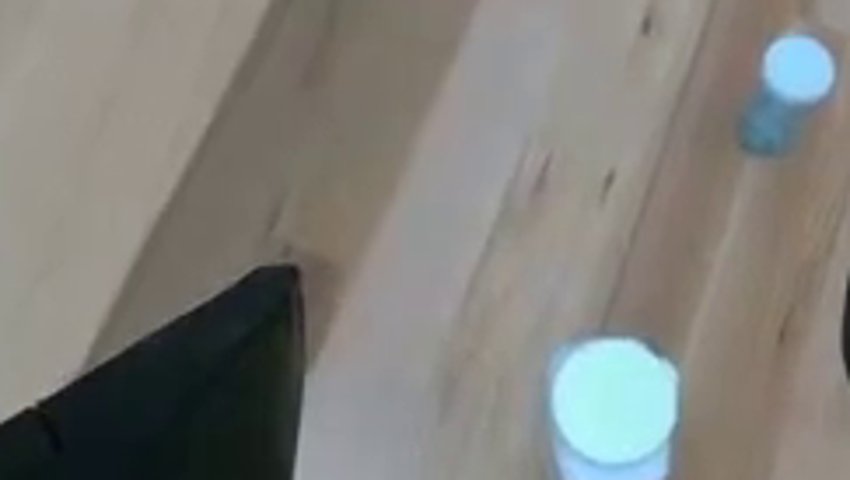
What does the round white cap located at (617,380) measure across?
3.8 centimeters
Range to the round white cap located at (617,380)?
35.4 centimeters
